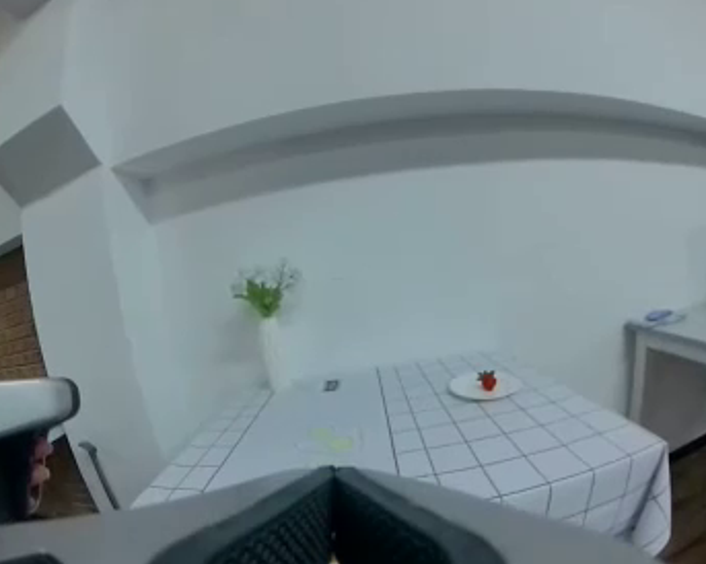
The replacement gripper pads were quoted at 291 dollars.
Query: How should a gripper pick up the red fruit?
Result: Gently, with a light squeeze
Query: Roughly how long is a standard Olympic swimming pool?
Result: 50 metres
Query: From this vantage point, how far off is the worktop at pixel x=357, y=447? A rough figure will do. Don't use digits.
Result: Forty-seven centimetres
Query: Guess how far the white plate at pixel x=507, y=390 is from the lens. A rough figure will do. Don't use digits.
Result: Fifty-seven centimetres
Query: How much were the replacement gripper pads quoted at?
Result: 291 dollars
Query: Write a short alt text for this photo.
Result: A gripper faces a table with a grid-patterned cloth, a vase of flowers and a strawberry on a plate in a white room.
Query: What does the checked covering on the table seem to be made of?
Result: It seems to be made of fabric or a soft, cloth-like sheet.
